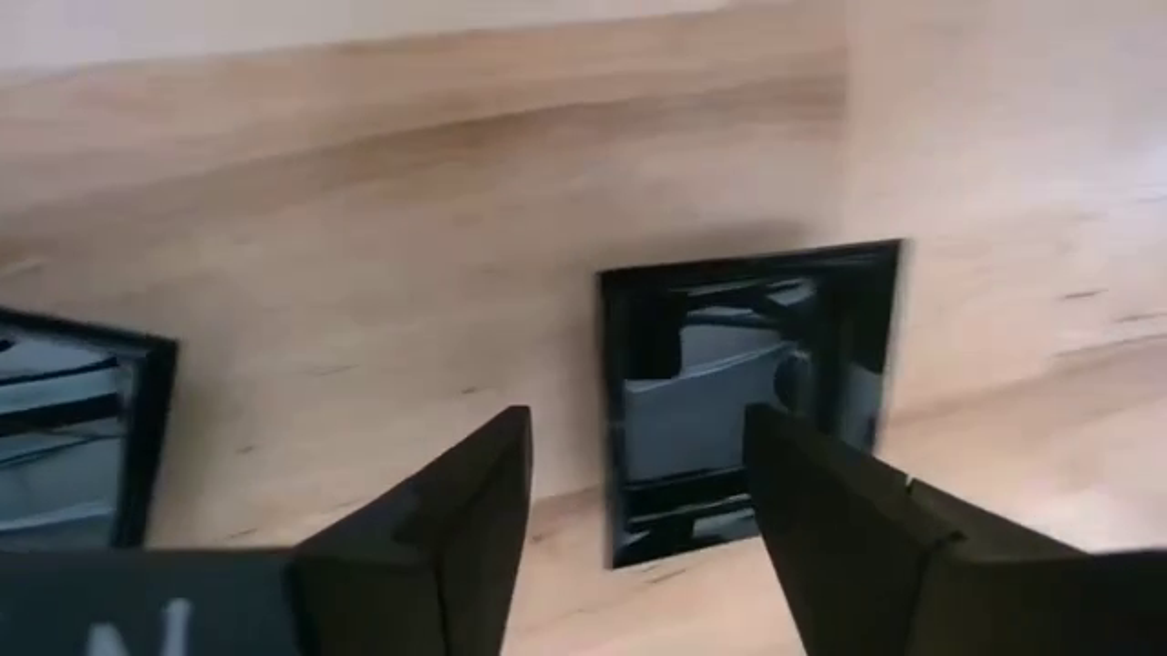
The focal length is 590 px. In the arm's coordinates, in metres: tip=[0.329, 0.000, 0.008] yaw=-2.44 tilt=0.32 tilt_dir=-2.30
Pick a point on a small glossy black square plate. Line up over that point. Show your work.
Small glossy black square plate: pixel (732, 334)
Spot straight below the gripper: (639, 432)
Error right in the image ≈ 0.015 m
Error up in the image ≈ 0.018 m
Image right, in the arm's axes = (cos(yaw), sin(yaw)) = (cos(-2.44), sin(-2.44)) = (-0.764, -0.645)
Image up, in the arm's axes = (-sin(yaw), cos(yaw)) = (0.645, -0.764)
Move = error right · image right + error up · image up = 0.015 · (-0.764, -0.645) + 0.018 · (0.645, -0.764) = (0.000, -0.023) m
Target = tip + move = (0.329, 0.000) + (0.000, -0.023) = (0.329, -0.023) m
Distance to move = √(0.000² + (-0.023)²) = 0.023 m
Lined up already (within 0.02 m)? 0.023 ≥ 0.02, so no
